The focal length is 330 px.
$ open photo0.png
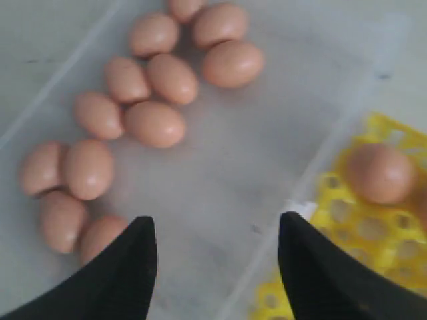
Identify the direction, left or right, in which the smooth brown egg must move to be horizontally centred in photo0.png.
Right
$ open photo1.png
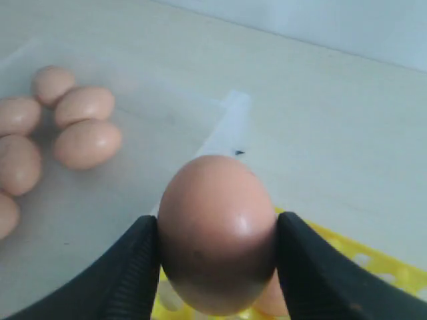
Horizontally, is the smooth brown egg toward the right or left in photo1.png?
Left
